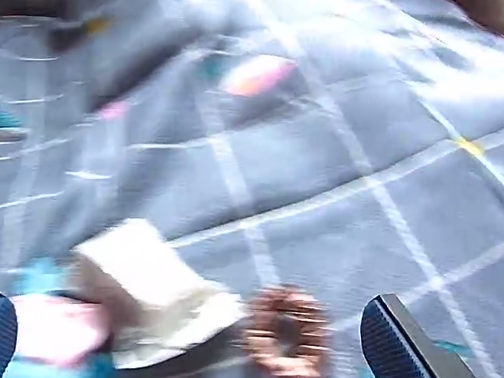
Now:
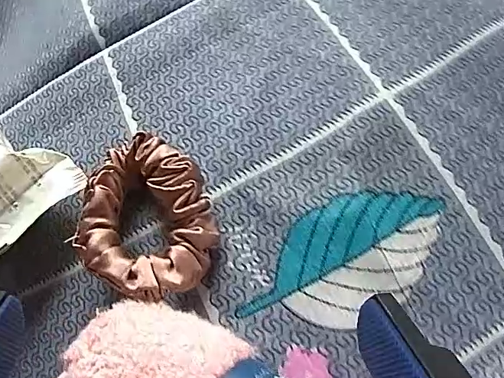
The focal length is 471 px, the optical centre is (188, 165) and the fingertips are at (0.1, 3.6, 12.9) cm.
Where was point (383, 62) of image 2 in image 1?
[437, 260]
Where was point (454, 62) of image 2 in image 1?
[480, 265]
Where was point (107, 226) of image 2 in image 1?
[269, 335]
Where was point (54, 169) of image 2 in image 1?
[220, 295]
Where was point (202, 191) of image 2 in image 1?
[324, 326]
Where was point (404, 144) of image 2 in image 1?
[446, 313]
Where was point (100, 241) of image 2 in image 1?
[267, 343]
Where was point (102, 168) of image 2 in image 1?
[265, 300]
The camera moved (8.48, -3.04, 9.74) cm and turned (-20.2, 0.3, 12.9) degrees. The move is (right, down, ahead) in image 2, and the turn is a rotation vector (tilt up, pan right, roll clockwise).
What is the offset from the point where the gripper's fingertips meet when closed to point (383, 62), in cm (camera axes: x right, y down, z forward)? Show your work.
Same point in image 1: (437, 260)
Lens distortion: too large to triangulate
Depth ≈ 19.3 cm
Right of the camera ≈ 8.7 cm
Down from the camera ≈ -4.6 cm
Offset = (right, down, depth) − fingertips = (8.7, -4.6, 19.3) − (0.1, 3.6, 12.9) = (8.6, -8.2, 6.4) cm
Would closing now pinch that exact spot? no
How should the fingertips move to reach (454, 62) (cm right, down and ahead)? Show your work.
Same point in image 1: (480, 265)
Lens distortion: too large to triangulate
Depth ≈ 18.0 cm
Right of the camera ≈ 11.7 cm
Down from the camera ≈ -4.5 cm
Offset = (right, down, depth) − fingertips = (11.7, -4.5, 18.0) − (0.1, 3.6, 12.9) = (11.6, -8.1, 5.1) cm
Would closing now pinch that exact spot? no
